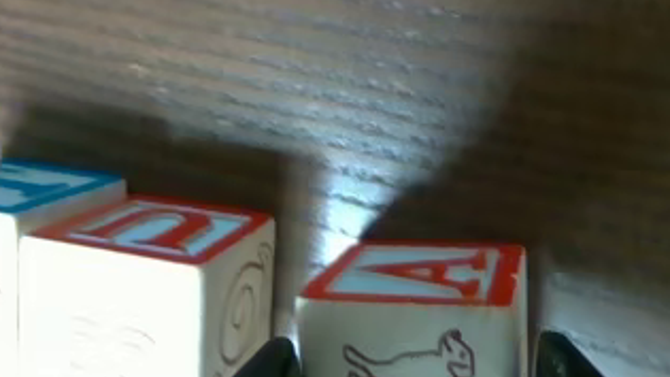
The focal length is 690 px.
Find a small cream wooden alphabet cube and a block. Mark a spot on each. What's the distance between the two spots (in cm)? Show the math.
Small cream wooden alphabet cube: pixel (413, 316), depth ≈ 8.5 cm
Block: pixel (147, 273), depth ≈ 9.9 cm
Difference in the image plane ≈ 3.8 cm
Depth difference = 9.9 - 8.5 = 1.4 cm
Total distance = sqrt(difference in the image plane^2 + depth difference^2) = sqrt(3.8^2 + 1.4^2) = 4.0 cm
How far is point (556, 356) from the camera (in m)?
0.09
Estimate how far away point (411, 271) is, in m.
0.10
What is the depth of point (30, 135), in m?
0.13
